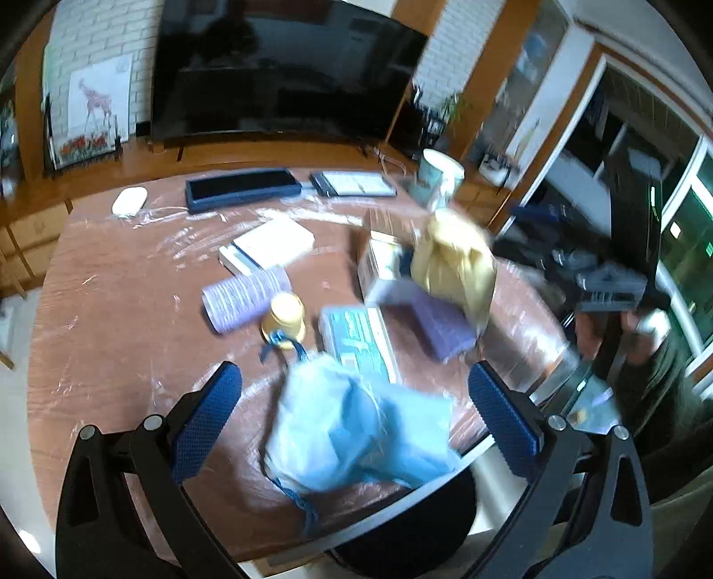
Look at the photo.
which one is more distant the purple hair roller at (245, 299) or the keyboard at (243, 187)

the keyboard

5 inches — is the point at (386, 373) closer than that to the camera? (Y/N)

N

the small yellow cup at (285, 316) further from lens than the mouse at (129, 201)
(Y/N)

N

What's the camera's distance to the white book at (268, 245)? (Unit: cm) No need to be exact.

28 centimetres

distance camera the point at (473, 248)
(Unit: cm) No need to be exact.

21 centimetres

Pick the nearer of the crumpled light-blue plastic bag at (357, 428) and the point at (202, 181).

the crumpled light-blue plastic bag at (357, 428)

